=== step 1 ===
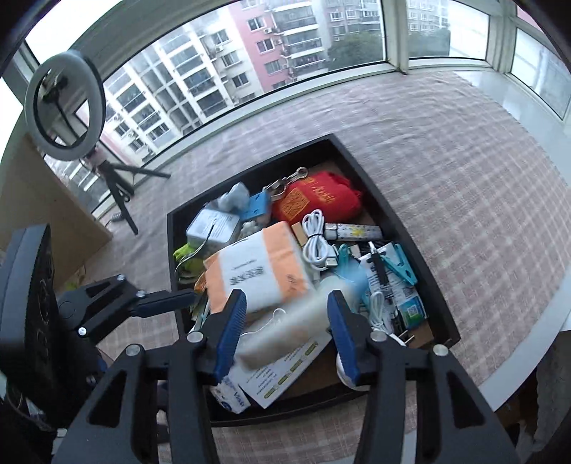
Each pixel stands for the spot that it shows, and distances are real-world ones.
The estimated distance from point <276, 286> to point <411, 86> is 24 in.
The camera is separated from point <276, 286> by 8 in.
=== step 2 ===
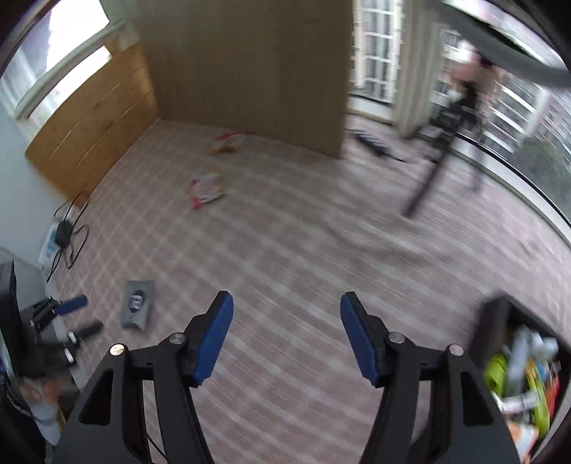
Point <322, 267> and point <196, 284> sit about 6 in from each other.
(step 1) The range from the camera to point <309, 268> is 9 in.
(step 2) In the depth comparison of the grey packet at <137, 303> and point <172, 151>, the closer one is the grey packet at <137, 303>.
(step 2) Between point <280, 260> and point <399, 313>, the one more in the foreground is point <399, 313>.
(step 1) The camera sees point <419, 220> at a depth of 11 in.
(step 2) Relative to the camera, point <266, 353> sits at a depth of 8 in.
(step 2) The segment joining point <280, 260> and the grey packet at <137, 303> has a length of 9 in.
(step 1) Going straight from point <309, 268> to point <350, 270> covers 2 in.
